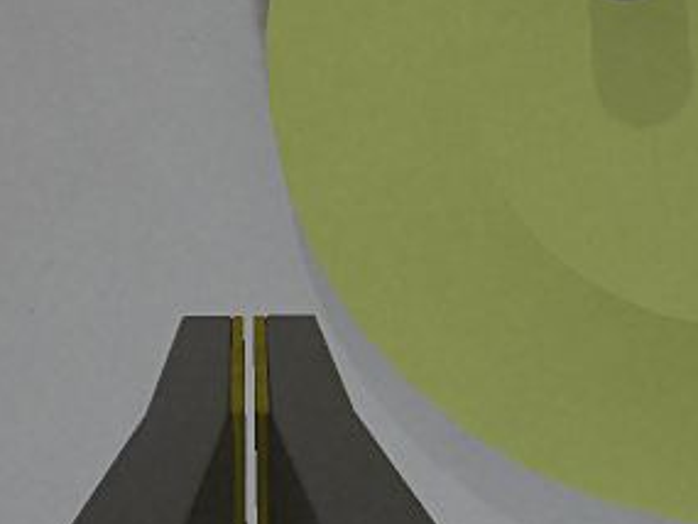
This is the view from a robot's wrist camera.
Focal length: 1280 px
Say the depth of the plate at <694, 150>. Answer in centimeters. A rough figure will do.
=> It's about 30 centimeters away.
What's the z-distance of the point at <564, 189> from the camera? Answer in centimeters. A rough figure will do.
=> 31 centimeters or so.
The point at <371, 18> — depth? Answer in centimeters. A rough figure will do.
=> Somewhere near 30 centimeters.
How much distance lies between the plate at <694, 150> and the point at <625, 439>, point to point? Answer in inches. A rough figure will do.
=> Straight line: 3 inches.
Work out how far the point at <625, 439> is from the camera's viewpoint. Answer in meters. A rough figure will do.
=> About 0.32 meters.
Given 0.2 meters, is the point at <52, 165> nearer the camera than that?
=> Nope
